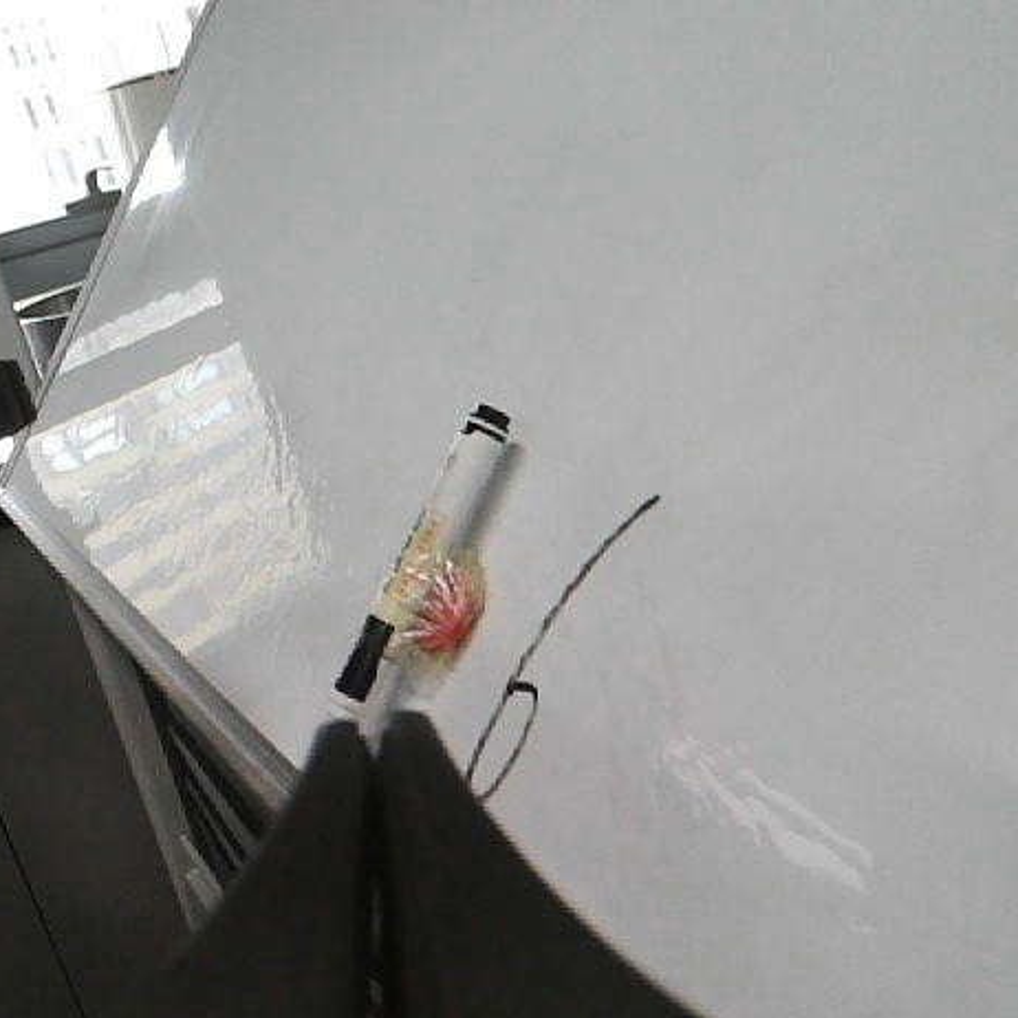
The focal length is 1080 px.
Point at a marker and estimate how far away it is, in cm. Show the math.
Position in the image: (461, 485)
Opposite edges: (355, 699), (499, 411)
Size in the image = √((499 - 355)² + (699 - 411)²) = 322 px
Actual size ≈ 10.8 cm
Distance = focal length · actual size / size in the image = 1080 · 10.8 / 322 = 36.2 cm
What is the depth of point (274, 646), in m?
0.461
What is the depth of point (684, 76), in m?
0.365
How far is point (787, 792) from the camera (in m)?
0.251
